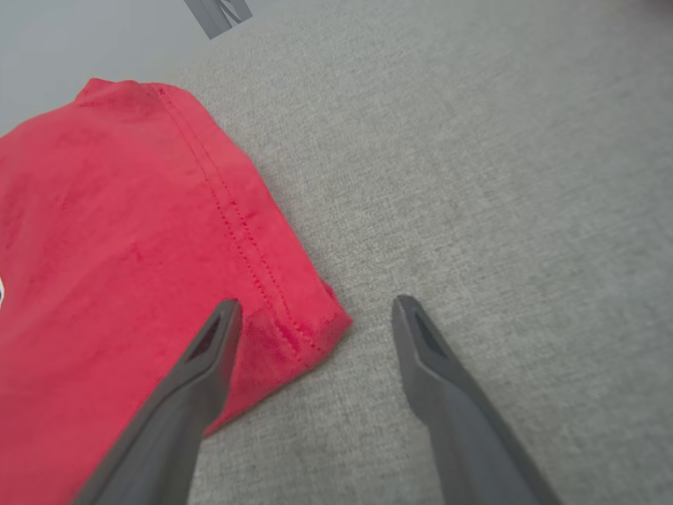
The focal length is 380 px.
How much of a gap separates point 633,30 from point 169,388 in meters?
0.173

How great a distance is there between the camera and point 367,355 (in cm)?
10.3

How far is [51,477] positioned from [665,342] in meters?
0.173

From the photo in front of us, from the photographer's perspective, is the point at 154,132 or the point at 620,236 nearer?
the point at 620,236

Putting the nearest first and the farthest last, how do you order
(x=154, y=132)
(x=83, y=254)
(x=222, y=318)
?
(x=222, y=318), (x=83, y=254), (x=154, y=132)

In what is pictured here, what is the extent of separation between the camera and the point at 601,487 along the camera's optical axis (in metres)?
0.074

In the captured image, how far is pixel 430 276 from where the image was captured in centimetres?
10.9

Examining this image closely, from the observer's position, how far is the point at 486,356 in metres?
0.093

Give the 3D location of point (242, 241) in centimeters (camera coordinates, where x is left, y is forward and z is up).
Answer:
(3.2, 12.5, 0.4)

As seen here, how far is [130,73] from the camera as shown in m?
0.525

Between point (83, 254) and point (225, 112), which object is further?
point (225, 112)

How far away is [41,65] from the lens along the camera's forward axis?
494mm

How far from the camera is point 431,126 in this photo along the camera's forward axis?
0.137m

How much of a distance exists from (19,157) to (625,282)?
24.8 centimetres

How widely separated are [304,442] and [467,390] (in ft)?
0.153

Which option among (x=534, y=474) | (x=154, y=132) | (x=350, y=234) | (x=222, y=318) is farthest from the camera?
(x=154, y=132)

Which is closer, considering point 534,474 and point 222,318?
point 534,474

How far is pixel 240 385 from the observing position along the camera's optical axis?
0.106 metres

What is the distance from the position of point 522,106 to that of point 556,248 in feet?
0.175

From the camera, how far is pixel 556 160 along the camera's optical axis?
0.113 m

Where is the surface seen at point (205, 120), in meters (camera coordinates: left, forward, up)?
(0.063, 0.180, 0.063)

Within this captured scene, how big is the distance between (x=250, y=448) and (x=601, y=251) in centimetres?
10.6

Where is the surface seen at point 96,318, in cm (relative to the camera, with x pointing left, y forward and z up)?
(8.9, 13.1, -2.4)
